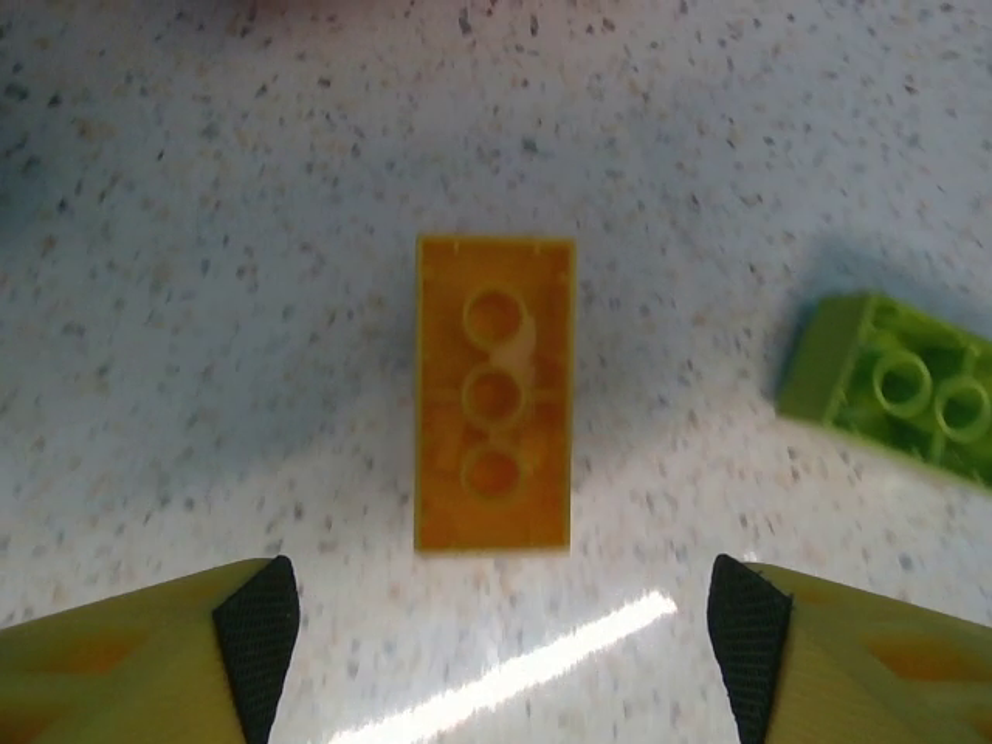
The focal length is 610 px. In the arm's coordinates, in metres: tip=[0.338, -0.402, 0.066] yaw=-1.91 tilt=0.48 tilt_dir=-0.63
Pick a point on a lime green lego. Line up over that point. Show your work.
Lime green lego: at (879, 372)
Going straight down, the gripper lands at: (483, 538)
Offset right in the image ≈ 0.086 m
Offset up in the image ≈ 0.033 m
Image right, in the arm's axes = (cos(yaw), sin(yaw)) = (cos(-1.91), sin(-1.91)) = (-0.333, -0.943)
Image up, in the arm's axes = (-sin(yaw), cos(yaw)) = (0.943, -0.333)
Move = offset right · image right + offset up · image up = 0.086 · (-0.333, -0.943) + 0.033 · (0.943, -0.333) = (0.002, -0.092) m
Goal = tip + move = (0.338, -0.402) + (0.002, -0.092) = (0.340, -0.494) m
Distance to move = √(0.002² + (-0.092)²) = 0.092 m
Lined up before the move (within 0.02 m)? 0.092 ≥ 0.02, so no
